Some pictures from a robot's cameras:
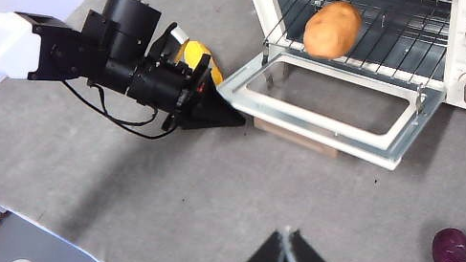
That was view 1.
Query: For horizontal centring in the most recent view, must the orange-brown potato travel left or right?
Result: left
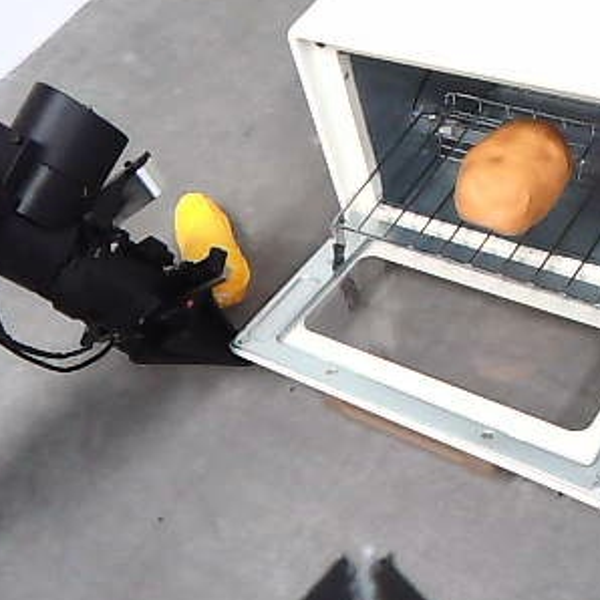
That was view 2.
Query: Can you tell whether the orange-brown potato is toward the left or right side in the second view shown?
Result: right
